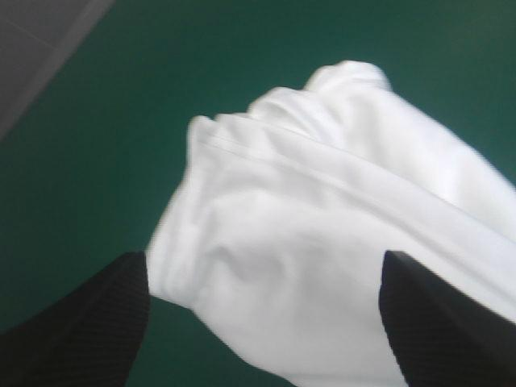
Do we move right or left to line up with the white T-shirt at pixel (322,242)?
right
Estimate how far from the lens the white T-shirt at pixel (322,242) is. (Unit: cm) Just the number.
25.4
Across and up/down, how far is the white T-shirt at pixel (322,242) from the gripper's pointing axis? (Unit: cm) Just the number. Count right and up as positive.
4.0, -5.7
